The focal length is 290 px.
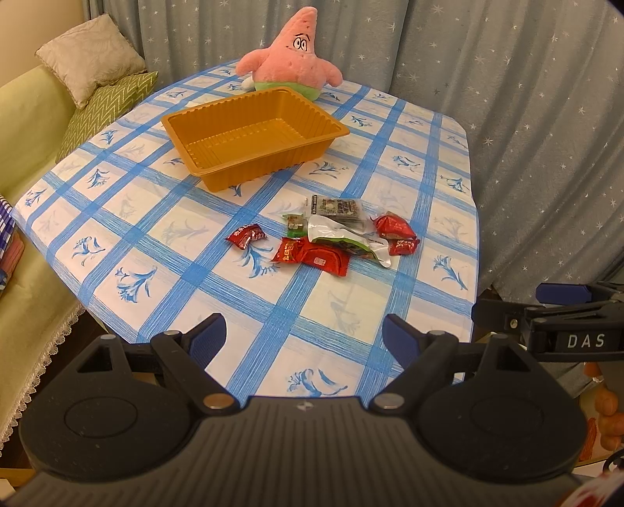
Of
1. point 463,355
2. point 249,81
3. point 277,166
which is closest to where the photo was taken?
point 463,355

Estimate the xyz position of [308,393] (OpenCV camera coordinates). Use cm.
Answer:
(0.4, 14.5, 26.2)

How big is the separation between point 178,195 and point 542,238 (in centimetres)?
130.3

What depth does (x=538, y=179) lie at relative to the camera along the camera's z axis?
2.483 ft

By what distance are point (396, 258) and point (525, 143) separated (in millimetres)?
790

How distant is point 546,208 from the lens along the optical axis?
766 millimetres

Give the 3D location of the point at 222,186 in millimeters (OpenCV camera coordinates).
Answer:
(-124, -91, 421)

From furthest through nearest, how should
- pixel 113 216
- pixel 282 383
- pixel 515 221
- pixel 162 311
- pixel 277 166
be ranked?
pixel 515 221
pixel 277 166
pixel 113 216
pixel 162 311
pixel 282 383

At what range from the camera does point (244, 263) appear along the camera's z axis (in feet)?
1.16

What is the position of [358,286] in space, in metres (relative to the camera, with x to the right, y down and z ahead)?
(0.066, 0.048, 0.350)

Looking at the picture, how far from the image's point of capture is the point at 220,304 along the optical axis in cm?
31.4

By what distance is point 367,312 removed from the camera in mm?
327

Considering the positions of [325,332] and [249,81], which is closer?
[325,332]

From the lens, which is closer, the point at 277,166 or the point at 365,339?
the point at 365,339

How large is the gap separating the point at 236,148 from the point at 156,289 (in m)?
0.30

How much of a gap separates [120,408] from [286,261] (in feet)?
0.97

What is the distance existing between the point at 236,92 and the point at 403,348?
2.428 feet

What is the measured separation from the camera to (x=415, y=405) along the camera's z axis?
5.9 cm

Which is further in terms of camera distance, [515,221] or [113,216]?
[515,221]

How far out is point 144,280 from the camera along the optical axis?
31.7 cm

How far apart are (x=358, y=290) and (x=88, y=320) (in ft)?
3.72

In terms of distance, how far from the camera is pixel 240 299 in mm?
321

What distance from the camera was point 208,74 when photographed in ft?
2.45
